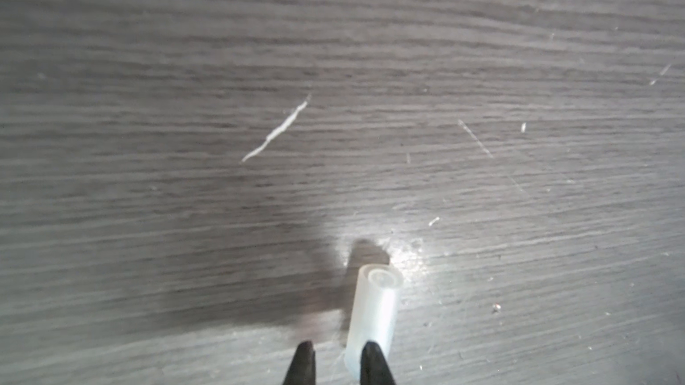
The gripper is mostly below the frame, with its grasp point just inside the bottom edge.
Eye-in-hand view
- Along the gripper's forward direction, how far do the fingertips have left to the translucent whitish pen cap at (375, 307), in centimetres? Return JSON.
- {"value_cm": 1.0}
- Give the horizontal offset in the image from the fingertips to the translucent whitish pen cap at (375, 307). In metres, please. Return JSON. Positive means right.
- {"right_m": 0.014}
